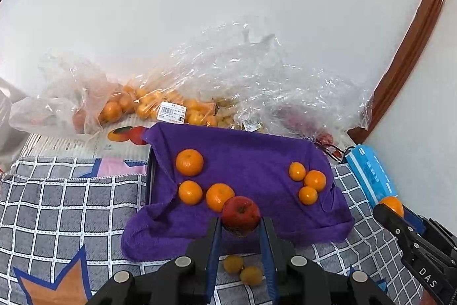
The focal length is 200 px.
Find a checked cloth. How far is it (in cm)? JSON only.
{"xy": [77, 206], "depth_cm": 21.0}
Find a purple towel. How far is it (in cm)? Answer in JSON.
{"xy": [243, 153], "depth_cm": 37.7}
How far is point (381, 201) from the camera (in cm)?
17.3
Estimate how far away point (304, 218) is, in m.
0.325
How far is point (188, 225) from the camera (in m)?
0.253
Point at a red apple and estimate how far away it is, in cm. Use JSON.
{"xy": [241, 214], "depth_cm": 11.7}
